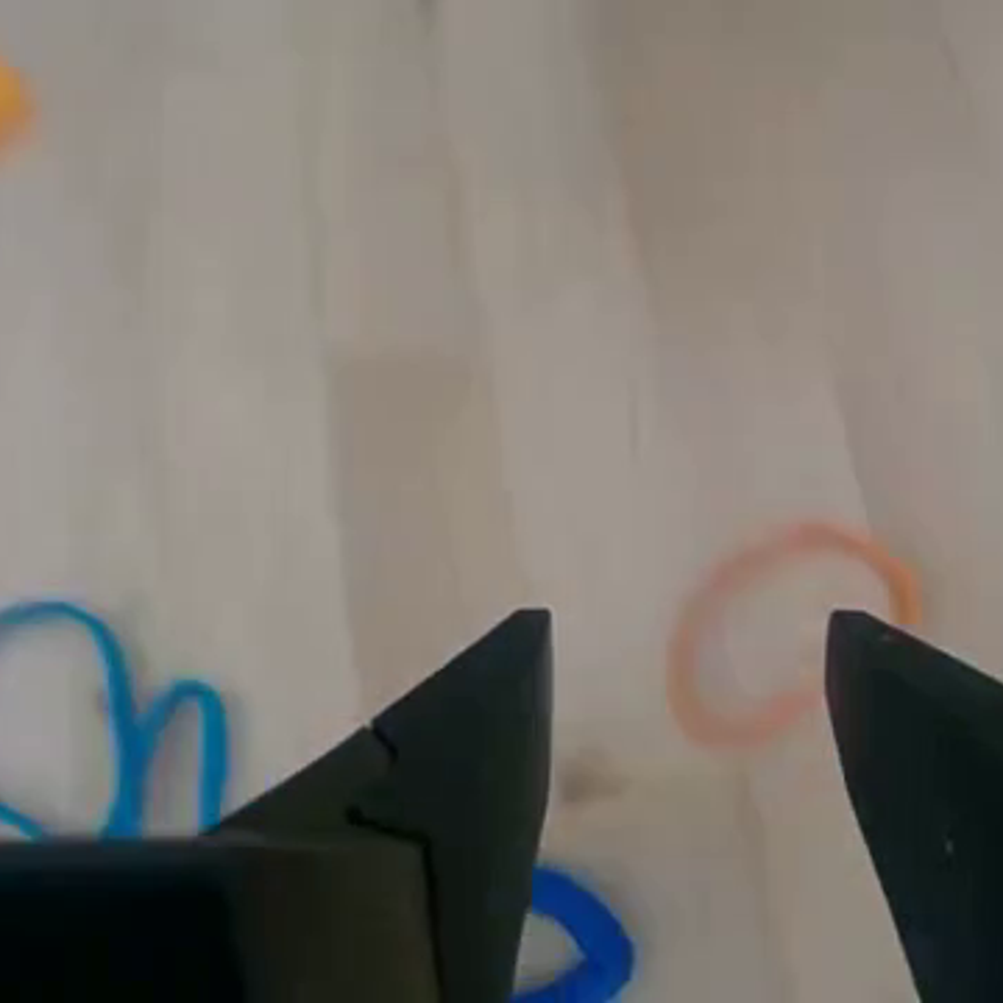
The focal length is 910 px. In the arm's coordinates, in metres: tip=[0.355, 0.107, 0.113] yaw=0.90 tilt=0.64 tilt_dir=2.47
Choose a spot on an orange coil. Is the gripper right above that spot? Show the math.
Orange coil: pixel (717, 728)
Where the gripper would land: (661, 709)
Error right in the picture ≈ 0.014 m
Error up in the picture ≈ -0.004 m
Picture right, in the arm's axes = (cos(yaw), sin(yaw)) = (cos(0.90), sin(0.90)) = (0.622, 0.783)
Picture up, in the arm's axes = (-sin(yaw), cos(yaw)) = (-0.783, 0.622)
Move = error right × picture right + error up × picture up = 0.014 × (0.622, 0.783) + (-0.004) × (-0.783, 0.622) = (0.012, 0.008) m
Goal = tip + move = (0.355, 0.107) + (0.012, 0.008) = (0.367, 0.115) m
Length of the move = √(0.012² + 0.008²) = 0.014 m
Lined up (within 0.02 m)? 0.014 < 0.02, so yes
